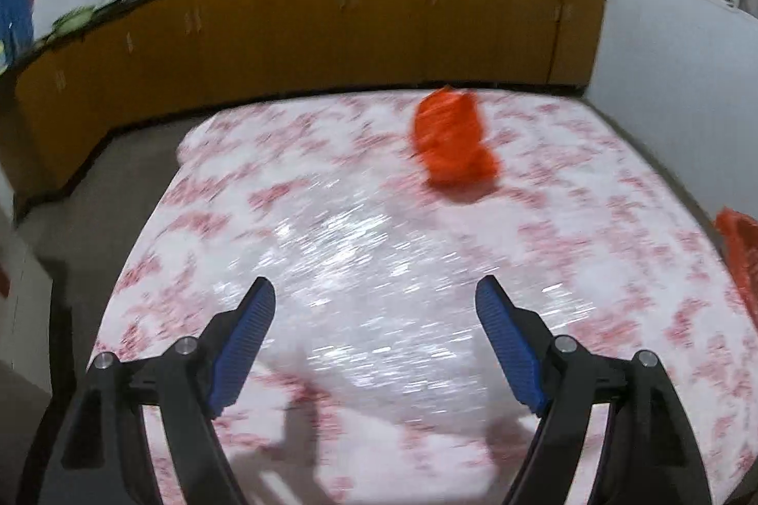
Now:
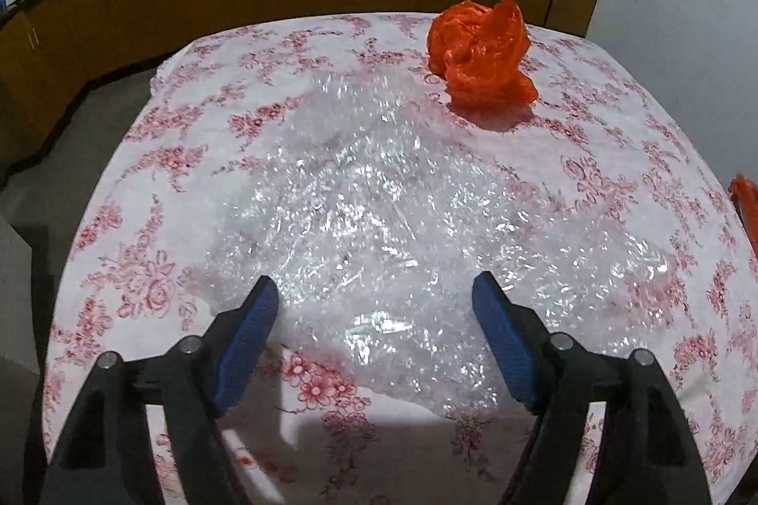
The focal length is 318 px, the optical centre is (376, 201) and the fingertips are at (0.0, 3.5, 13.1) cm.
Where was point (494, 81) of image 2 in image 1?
[460, 162]
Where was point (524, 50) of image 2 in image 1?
[483, 137]
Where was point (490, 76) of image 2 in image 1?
[456, 158]
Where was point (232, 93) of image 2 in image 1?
[250, 170]
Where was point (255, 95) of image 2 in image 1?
[270, 173]
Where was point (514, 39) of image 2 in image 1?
[474, 127]
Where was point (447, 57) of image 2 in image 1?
[421, 143]
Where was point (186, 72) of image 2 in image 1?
[211, 147]
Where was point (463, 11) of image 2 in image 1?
[437, 100]
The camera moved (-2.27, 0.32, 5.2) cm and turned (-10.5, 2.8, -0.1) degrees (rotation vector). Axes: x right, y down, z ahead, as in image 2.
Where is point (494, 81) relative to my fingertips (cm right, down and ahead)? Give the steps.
Same point in image 1: (460, 162)
Lens distortion: too large to triangulate
Depth ≈ 17.8 cm
Right of the camera ≈ 7.4 cm
Down from the camera ≈ -7.5 cm
Offset = (right, down, depth) − fingertips = (7.4, -7.5, 17.8) − (0.0, 3.5, 13.1) = (7.4, -11.0, 4.7) cm
Between the fingers? no
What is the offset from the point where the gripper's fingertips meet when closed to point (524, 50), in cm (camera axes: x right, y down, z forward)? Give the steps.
Same point in image 1: (483, 137)
Lens distortion: too large to triangulate
Depth ≈ 16.4 cm
Right of the camera ≈ 9.1 cm
Down from the camera ≈ -9.3 cm
Offset = (right, down, depth) − fingertips = (9.1, -9.3, 16.4) − (0.0, 3.5, 13.1) = (9.1, -12.8, 3.3) cm
Between the fingers? no
